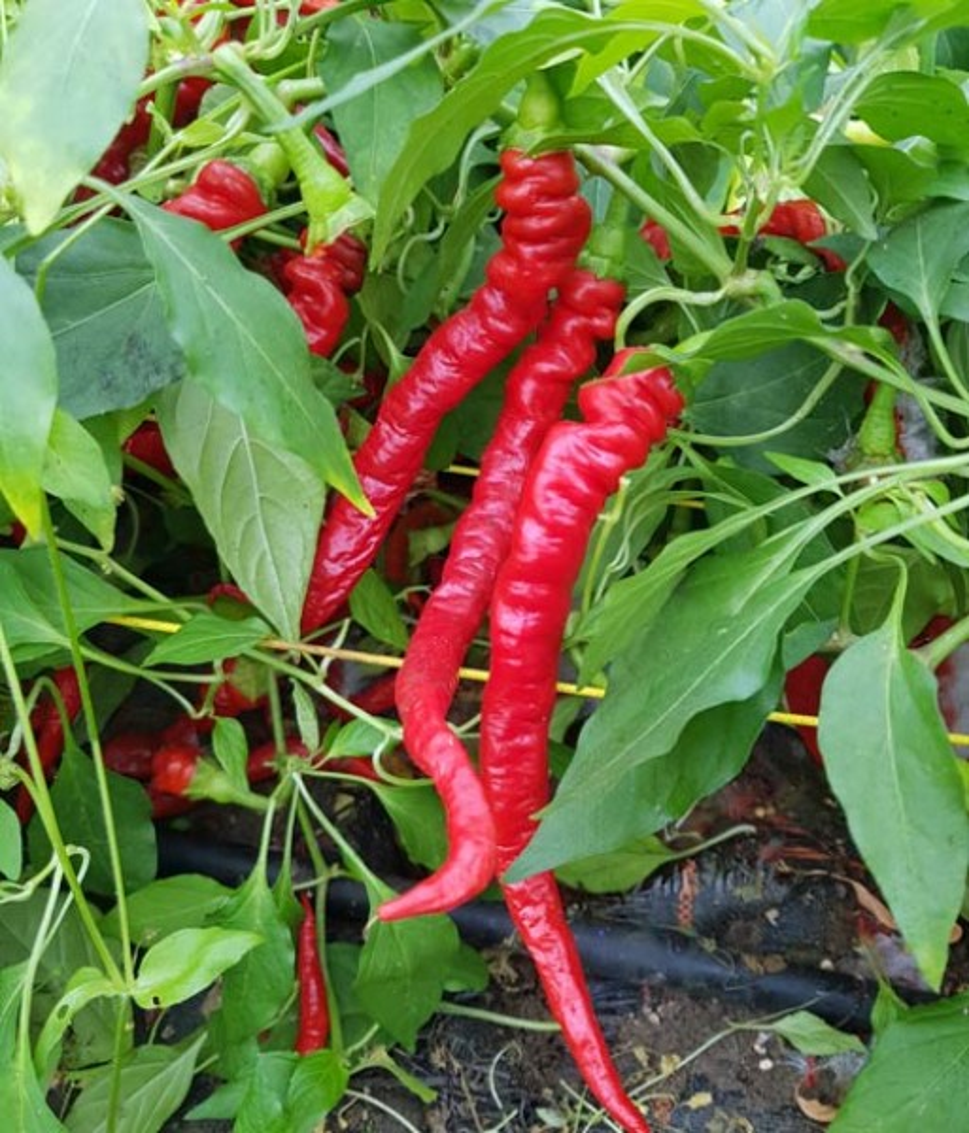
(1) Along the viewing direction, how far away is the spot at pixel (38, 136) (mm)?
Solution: approx. 523 millimeters
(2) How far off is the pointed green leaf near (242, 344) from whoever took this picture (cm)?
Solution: approx. 58.4 centimeters
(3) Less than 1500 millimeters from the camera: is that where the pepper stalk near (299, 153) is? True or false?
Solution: true
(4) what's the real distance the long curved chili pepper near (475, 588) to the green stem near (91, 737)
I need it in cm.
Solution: approx. 13.5 centimeters
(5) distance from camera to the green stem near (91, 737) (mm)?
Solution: approx. 670 millimeters
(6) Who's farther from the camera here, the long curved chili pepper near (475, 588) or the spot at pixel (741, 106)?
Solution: the long curved chili pepper near (475, 588)
